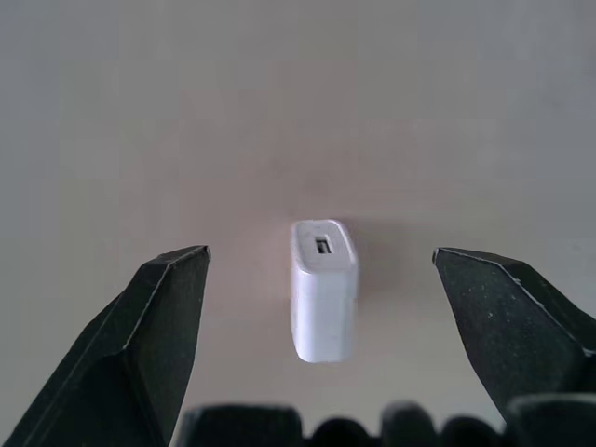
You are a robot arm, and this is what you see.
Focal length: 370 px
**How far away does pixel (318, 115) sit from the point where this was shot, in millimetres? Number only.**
152

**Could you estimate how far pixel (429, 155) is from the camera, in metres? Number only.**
0.169

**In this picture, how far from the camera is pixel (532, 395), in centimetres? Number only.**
6.7

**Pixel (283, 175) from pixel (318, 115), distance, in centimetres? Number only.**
3.0

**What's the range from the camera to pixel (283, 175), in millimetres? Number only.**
164

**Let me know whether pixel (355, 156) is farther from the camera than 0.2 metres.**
no

